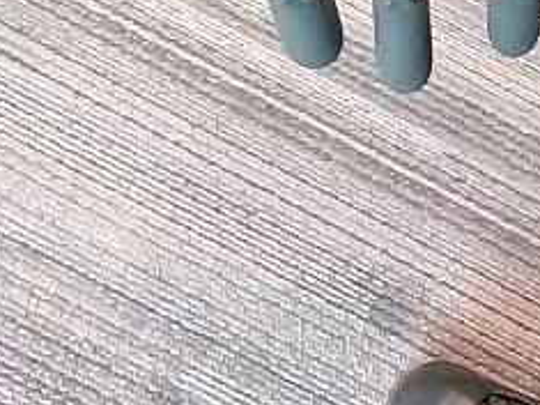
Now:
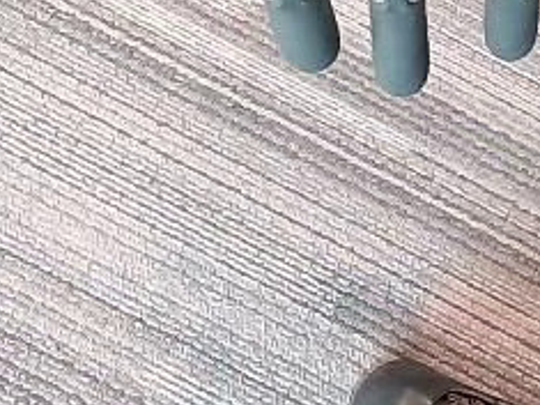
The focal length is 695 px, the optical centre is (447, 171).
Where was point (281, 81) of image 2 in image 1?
[313, 83]
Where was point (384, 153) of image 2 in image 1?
[417, 155]
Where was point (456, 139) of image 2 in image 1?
[486, 141]
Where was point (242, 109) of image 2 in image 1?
[275, 111]
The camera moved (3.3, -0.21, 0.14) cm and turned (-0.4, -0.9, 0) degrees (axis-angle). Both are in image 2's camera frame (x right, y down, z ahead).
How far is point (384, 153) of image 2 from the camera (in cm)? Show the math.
Same point in image 1: (417, 155)
Lens distortion: small
Corrected for the turn = (417, 155) rotated by (0.4, 0.9, 0) degrees = (428, 150)
Disparity in x = 428 - 384 = 44 px
Pixels from centre = 428 - 447 = -19 px
Depth = (focal length * move right - pixels from centre * move ahead) / disparity = (695 * 3.3 - (-19) * 0.14) / 44 = (2293.5 - (-2.66)) / 44 = 2296.16 / 44 = 52.2 cm
